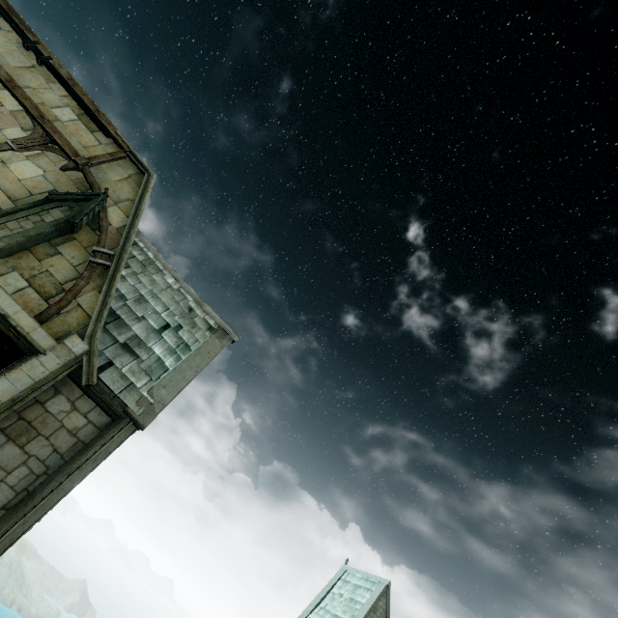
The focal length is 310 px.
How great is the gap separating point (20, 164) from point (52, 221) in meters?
2.26

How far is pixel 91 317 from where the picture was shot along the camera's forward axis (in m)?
8.72

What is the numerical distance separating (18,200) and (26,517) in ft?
26.5

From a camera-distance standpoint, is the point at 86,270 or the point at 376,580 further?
the point at 376,580

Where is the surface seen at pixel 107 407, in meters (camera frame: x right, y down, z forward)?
(-5.45, 2.65, 8.36)

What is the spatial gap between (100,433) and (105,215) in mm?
6536

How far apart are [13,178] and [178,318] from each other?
610 cm

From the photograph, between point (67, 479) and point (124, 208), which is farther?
point (124, 208)

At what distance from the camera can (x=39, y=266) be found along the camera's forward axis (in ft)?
27.6

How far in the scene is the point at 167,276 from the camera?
12.5m

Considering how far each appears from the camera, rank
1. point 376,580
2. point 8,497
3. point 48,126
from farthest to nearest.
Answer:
point 376,580, point 48,126, point 8,497

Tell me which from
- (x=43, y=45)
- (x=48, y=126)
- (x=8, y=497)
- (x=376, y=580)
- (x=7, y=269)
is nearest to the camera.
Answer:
(x=8, y=497)

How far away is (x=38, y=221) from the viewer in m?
8.43

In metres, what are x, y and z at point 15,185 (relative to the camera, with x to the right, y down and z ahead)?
(-8.32, -3.50, 8.77)

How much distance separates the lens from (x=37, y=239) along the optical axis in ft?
27.4

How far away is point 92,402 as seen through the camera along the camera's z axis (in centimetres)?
826

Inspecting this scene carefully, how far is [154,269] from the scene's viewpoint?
40.1ft

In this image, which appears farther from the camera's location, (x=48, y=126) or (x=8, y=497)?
(x=48, y=126)

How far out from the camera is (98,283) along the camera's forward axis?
9.15m

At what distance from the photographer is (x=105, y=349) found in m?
9.02

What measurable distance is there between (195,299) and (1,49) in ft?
32.5

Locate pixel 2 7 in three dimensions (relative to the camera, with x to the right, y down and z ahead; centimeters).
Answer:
(-1018, -1002, 1026)

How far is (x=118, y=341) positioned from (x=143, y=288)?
2533mm
